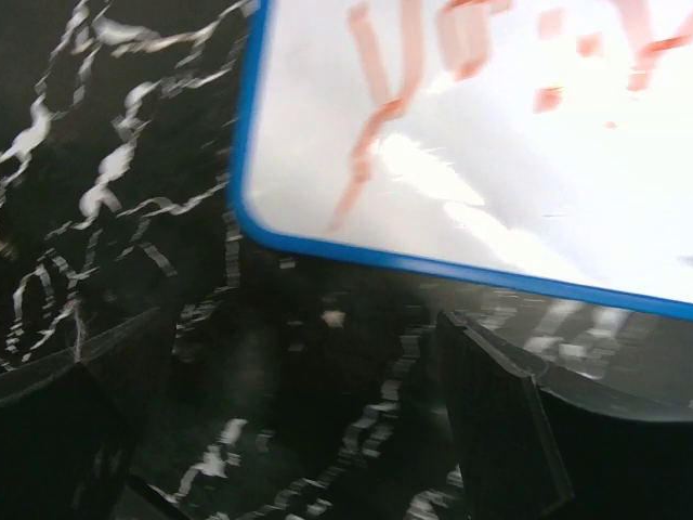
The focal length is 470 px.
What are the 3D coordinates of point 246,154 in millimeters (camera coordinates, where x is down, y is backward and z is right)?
(-37, -166, -36)

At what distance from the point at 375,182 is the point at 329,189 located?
16mm

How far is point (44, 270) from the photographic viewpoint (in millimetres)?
173

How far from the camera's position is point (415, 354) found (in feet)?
0.557

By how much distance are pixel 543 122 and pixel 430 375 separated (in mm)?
95

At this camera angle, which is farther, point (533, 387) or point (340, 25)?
point (340, 25)

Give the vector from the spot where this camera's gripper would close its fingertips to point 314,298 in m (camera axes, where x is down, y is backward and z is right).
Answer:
(-0.005, -0.021, 0.003)

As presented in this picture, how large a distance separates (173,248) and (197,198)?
2.0 cm

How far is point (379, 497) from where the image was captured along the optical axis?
0.174 meters

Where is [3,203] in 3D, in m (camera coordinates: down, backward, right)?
(-0.022, -0.171, -0.130)

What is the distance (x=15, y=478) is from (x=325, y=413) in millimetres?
114

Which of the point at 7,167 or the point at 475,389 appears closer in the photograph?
the point at 475,389

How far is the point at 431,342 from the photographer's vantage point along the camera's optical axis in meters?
0.169

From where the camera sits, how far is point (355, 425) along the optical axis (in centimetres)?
17.2

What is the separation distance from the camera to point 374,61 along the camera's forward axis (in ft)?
0.526

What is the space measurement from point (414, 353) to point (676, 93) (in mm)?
122

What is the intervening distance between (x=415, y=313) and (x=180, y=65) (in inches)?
4.81

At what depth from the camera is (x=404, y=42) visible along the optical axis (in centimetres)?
16.0

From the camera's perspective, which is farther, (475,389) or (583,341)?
(583,341)

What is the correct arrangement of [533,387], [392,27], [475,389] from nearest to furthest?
[533,387], [475,389], [392,27]

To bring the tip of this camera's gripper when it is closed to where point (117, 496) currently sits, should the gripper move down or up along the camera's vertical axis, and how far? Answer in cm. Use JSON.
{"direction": "down", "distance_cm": 3.6}

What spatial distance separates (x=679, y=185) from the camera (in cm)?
16.0

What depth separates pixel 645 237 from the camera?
0.528 ft

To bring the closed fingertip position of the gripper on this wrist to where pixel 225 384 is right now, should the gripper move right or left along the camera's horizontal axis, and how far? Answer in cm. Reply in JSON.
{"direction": "left", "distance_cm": 3.1}

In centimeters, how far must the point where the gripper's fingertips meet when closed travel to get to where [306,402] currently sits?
4.1

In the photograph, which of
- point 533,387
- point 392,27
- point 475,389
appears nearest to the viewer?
point 533,387

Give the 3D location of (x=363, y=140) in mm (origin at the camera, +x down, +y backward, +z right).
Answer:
(-41, -162, 6)
